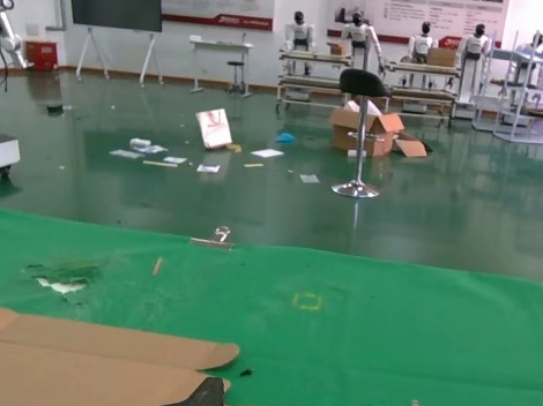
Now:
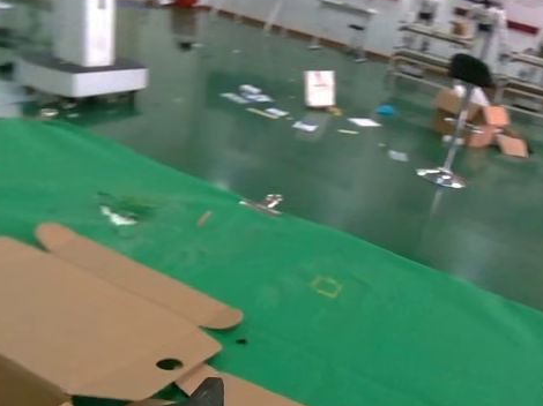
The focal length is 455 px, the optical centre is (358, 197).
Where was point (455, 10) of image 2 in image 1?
[329, 33]
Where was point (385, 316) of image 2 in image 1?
[373, 314]
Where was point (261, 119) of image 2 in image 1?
[159, 170]
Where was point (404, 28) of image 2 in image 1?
[284, 56]
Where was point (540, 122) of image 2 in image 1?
[430, 123]
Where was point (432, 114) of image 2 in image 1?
[330, 133]
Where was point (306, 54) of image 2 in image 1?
[189, 98]
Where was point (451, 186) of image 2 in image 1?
[366, 196]
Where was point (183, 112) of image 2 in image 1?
[69, 179]
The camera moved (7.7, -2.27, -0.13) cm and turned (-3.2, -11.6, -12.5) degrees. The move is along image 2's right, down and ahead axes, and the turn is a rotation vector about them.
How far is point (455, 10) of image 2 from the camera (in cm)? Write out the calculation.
In image 1: (329, 33)
Lens distortion: small
With the camera's turn undone = (329, 33) rotated by (3.2, 11.6, 12.5) degrees = (462, 9)
Disparity in x = 462 - 455 = 7 px, too small to triangulate
Depth ≈ 584.6 cm
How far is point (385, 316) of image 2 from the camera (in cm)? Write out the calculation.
In image 1: (373, 314)
Lens distortion: small
With the camera's turn undone = (373, 314) rotated by (3.2, 11.6, 12.5) degrees = (442, 300)
Disparity in x = 442 - 385 = 57 px
Pixels from centre = 442 - 358 = 84 px
Depth = (focal length × move right - pixels from centre × move ahead) / disparity = (455 × 7.7 - 84 × (-0.13)) / 57 = (3503.5 - (-10.92)) / 57 = 3514.42 / 57 = 61.7 cm
